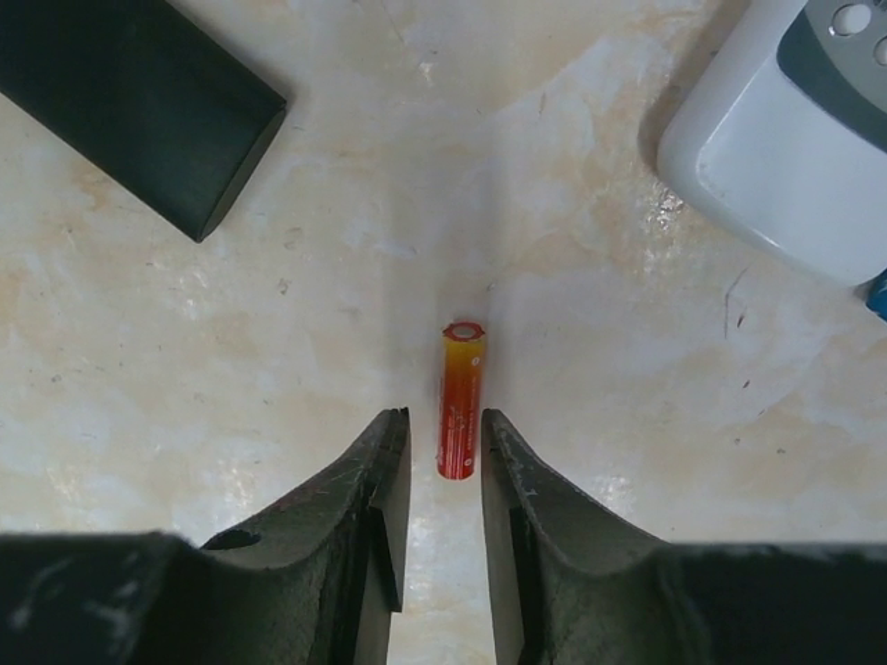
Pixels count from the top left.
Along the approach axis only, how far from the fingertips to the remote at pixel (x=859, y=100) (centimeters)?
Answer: 2.1cm.
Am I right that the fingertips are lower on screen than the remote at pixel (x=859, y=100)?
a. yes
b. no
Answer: a
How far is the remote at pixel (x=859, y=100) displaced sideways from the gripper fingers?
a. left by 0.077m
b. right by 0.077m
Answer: b
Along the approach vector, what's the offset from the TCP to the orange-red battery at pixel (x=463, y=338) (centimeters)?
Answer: 1.4cm.
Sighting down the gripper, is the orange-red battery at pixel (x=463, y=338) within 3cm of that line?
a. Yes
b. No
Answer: a
